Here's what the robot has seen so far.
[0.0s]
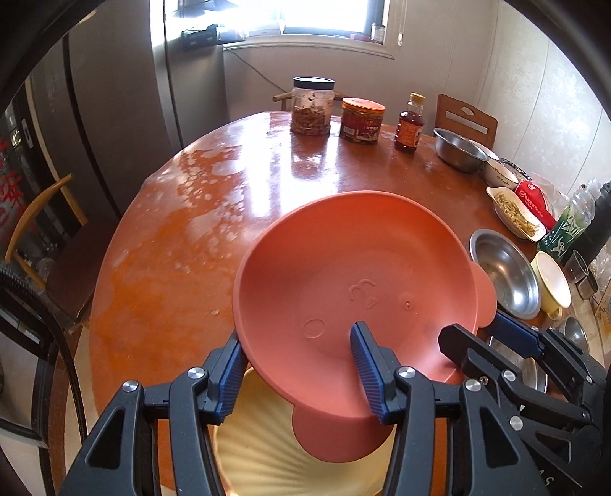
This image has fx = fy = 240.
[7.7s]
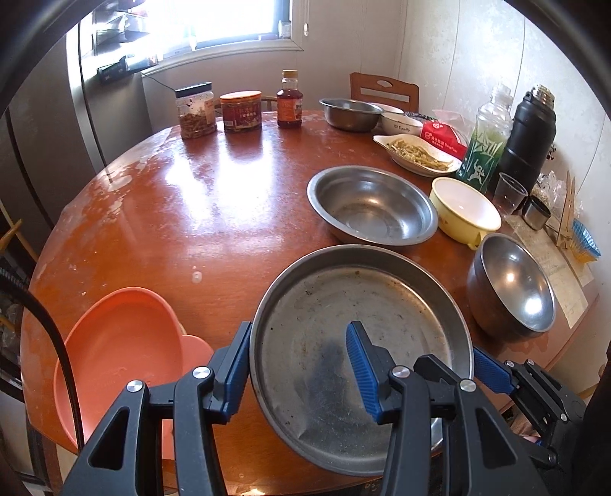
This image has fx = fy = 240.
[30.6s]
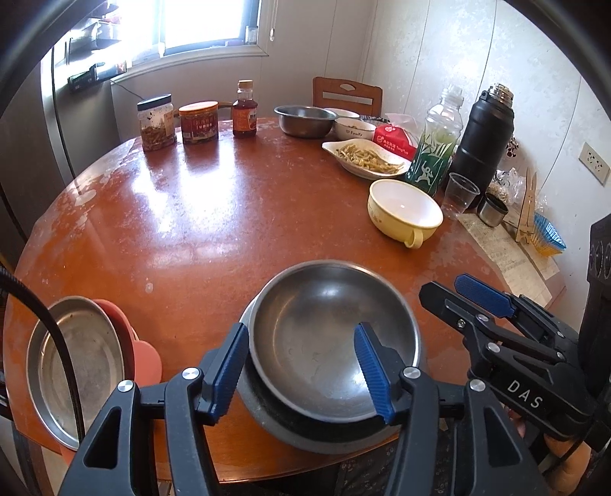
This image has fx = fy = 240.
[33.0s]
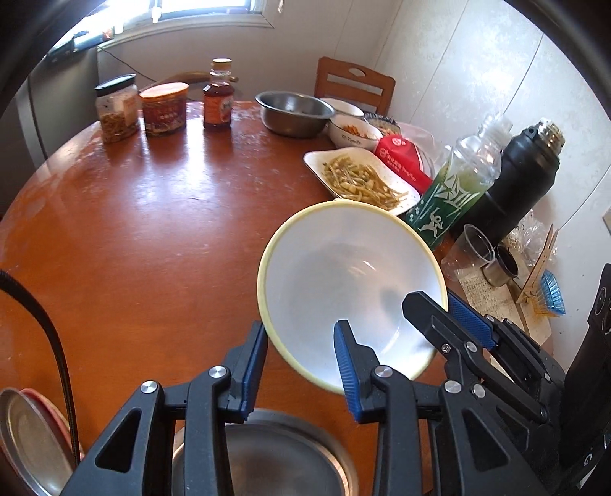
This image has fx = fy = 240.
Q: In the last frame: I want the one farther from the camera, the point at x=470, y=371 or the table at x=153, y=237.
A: the table at x=153, y=237
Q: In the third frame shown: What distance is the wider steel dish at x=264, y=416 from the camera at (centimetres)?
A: about 11.8 cm
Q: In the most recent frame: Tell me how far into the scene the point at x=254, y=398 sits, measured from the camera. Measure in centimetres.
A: about 7.8 cm
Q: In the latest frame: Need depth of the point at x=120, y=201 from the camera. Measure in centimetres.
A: about 25.0 cm
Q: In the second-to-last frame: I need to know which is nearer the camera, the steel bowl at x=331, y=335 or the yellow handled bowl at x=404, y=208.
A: the steel bowl
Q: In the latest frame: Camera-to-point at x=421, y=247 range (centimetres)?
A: about 14.0 cm
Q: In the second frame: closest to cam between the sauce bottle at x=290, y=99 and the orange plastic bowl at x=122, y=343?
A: the orange plastic bowl
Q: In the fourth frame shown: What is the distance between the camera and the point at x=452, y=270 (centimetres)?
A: about 29.5 cm
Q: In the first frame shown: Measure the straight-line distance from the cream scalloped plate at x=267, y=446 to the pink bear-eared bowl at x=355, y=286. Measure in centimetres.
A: about 14.1 cm
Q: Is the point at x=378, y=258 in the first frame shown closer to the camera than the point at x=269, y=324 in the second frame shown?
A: no
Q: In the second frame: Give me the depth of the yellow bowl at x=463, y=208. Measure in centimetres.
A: about 27.7 cm
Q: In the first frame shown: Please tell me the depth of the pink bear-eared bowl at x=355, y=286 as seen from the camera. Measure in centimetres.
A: about 14.8 cm
